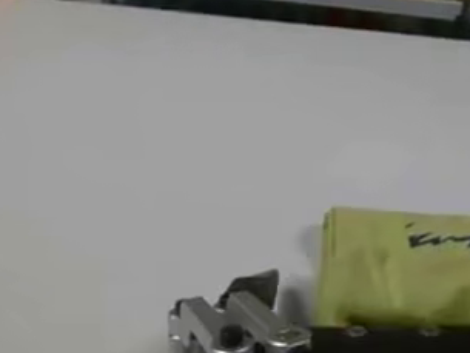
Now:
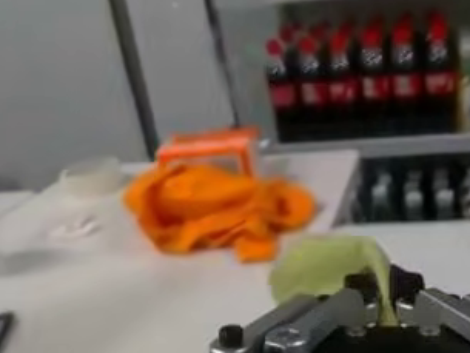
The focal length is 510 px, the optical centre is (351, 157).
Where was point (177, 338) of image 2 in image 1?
out of view
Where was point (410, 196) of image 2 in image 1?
hidden
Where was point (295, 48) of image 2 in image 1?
out of view
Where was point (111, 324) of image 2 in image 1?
out of view
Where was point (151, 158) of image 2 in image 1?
out of view
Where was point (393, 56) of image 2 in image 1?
out of view
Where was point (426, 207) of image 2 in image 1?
hidden
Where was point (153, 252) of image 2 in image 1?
out of view
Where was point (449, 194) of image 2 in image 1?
hidden
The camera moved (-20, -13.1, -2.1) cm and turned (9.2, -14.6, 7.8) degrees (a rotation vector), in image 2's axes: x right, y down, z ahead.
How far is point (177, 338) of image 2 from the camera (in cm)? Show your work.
Match in image 1: out of view, so can't triangulate
Estimated depth ≈ 50.2 cm
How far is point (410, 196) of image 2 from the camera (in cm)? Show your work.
Match in image 1: hidden, so can't triangulate
Estimated depth ≈ 120.7 cm
